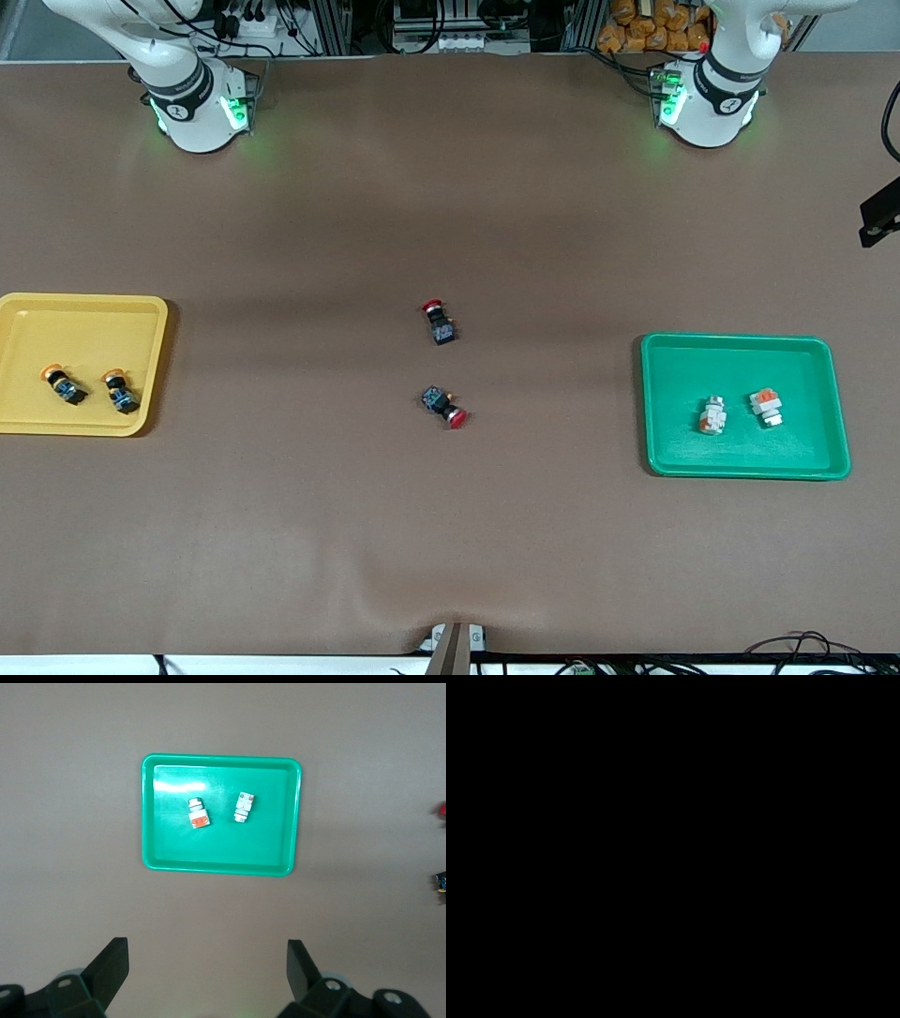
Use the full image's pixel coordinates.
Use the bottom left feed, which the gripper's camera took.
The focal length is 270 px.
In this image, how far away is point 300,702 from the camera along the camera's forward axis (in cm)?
55.5

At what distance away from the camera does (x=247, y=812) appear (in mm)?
577

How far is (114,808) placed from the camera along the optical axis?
0.609m

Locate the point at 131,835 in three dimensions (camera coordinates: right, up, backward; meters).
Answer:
(-0.216, 0.040, -0.620)

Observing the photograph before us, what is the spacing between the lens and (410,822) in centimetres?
59.3

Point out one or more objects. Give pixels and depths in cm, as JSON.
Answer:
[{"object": "green tray", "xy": [221, 851], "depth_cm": 62.1}]

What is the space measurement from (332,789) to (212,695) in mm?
324

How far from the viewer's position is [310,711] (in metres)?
0.558

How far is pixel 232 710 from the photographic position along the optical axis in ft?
1.845

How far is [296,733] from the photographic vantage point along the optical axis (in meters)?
0.566

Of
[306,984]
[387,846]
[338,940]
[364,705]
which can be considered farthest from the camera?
[338,940]

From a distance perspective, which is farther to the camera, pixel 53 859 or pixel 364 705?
pixel 53 859

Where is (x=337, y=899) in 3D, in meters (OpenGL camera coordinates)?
(0.264, -0.108, -0.632)

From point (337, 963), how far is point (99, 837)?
64.7 cm

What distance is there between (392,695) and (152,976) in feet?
2.740

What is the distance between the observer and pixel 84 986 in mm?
105

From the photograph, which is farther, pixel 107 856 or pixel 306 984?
pixel 107 856

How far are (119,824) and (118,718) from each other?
0.225m
